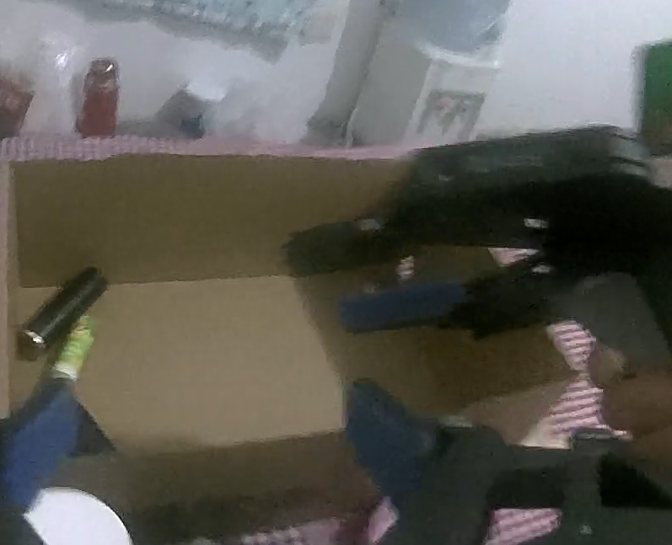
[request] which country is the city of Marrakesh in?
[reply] Morocco
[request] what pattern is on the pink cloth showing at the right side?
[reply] It has pink and white stripes.
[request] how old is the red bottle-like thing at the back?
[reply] Its age can't be told from the photo.
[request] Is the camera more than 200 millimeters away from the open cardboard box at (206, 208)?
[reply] Yes.
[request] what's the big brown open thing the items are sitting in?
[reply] It's an open cardboard box.
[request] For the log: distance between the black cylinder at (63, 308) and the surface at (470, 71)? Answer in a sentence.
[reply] I'd say 1326 millimeters.
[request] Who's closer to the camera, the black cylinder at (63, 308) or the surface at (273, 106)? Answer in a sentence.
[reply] The black cylinder at (63, 308) is the nearer one.
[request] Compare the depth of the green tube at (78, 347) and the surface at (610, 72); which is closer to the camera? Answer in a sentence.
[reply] The green tube at (78, 347) is closest.
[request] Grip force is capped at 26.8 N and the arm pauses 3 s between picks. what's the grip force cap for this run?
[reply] 26.8 N
